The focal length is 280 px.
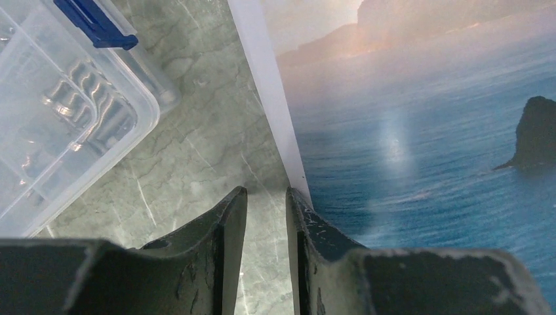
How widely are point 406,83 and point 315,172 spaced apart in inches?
2.25

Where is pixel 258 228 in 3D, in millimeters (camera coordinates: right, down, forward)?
(-11, 40, 164)

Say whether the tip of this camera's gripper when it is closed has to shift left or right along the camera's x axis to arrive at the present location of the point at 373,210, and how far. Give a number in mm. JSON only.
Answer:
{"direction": "right", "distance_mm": 55}

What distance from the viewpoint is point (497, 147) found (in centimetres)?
12.5

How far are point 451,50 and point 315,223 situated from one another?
0.09m

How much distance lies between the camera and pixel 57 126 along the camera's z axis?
0.455 ft

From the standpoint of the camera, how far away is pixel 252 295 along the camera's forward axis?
186mm

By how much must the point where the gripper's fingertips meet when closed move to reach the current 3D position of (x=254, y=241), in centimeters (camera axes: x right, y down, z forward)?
(-0.8, 3.1, 1.9)

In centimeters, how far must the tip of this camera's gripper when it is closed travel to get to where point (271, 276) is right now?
6.2

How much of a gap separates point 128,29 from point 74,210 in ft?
0.42

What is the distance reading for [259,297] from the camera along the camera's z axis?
186mm

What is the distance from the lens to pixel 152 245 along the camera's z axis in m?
0.08

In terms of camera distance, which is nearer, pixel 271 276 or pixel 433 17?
pixel 433 17

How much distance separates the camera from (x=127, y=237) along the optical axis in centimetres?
17.9

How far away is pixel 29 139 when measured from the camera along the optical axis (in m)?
0.14

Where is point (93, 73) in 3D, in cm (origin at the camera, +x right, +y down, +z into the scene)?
(-6.5, -3.0, 10.0)

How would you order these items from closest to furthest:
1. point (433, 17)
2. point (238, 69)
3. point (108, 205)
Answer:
point (433, 17)
point (238, 69)
point (108, 205)

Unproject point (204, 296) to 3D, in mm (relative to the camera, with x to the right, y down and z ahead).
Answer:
(-17, 33, 67)

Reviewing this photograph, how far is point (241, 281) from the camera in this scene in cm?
18.2

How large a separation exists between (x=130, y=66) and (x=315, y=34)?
78 mm

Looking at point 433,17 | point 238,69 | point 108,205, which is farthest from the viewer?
point 108,205

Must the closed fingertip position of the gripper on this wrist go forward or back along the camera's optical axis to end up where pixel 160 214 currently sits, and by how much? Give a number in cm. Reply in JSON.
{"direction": "forward", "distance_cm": 2.0}

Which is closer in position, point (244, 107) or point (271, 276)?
point (244, 107)

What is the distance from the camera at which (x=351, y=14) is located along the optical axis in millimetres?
113

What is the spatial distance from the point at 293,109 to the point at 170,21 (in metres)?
0.07

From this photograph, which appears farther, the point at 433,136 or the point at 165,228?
the point at 165,228

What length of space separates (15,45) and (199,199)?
0.332 ft
